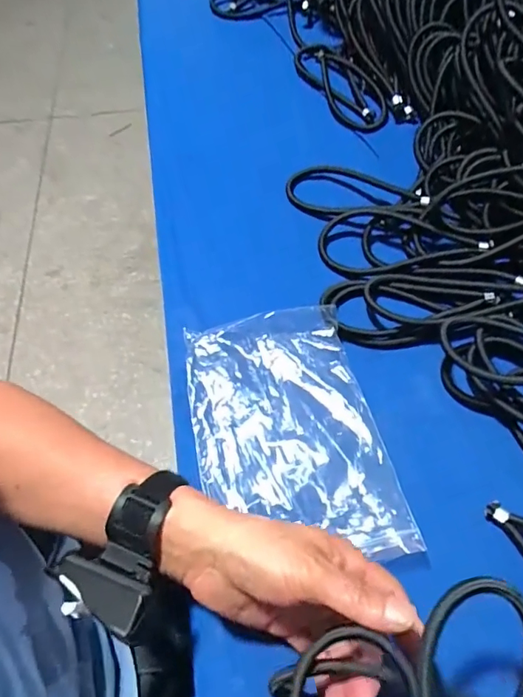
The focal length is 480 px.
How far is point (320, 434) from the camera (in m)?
0.389
